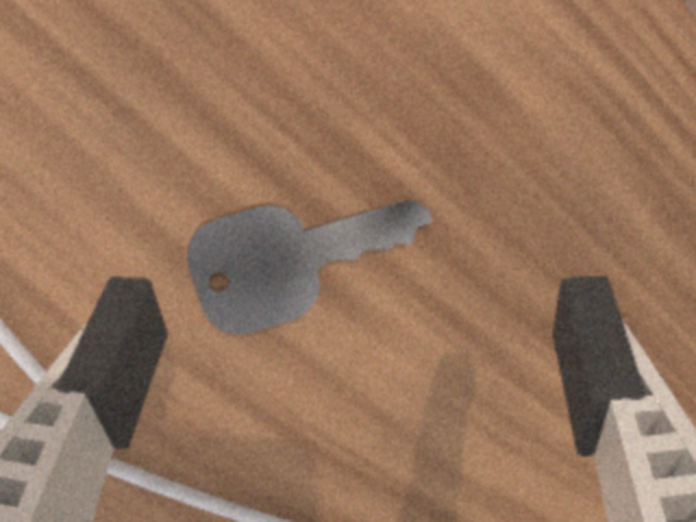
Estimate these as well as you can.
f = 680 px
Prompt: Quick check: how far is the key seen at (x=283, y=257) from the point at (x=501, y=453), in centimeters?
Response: 7.1

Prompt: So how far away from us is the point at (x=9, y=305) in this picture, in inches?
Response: 5.0

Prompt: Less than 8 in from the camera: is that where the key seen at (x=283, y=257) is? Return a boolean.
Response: True

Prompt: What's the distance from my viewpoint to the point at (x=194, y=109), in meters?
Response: 0.123

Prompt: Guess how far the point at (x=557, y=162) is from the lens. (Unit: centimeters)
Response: 13.8

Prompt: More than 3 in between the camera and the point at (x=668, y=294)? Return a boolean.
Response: True

